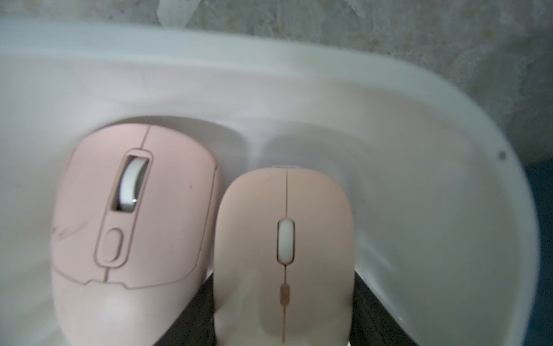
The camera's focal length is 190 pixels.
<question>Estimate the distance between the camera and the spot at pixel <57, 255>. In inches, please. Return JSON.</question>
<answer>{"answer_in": 2.7}</answer>
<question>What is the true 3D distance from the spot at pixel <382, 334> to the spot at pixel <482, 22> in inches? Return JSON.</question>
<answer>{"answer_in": 5.9}</answer>
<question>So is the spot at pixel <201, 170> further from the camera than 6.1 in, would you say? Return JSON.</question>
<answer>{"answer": false}</answer>
